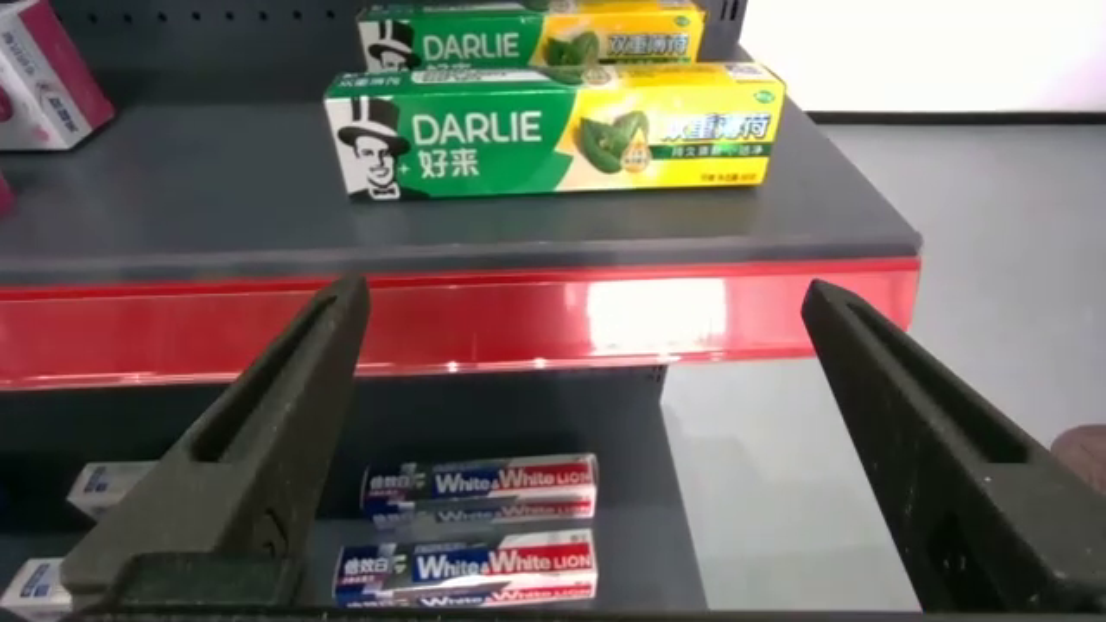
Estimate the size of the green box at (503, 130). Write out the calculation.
Real size ≈ 18.9 cm
Endpoints: (334, 138), (777, 119)
Size in the image = √((777 − 334)² + (138 − 119)²) = 443 px
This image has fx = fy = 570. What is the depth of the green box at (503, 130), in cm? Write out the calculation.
Distance = focal length × real size / size in the image = 570 × 18.9 / 443 = 24.3 cm
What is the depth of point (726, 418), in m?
1.25
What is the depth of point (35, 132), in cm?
27.6
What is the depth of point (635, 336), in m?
0.23
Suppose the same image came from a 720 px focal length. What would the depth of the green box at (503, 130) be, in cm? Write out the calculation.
Distance = focal length × real size / size in the image = 720 × 18.9 / 443 = 30.7 cm
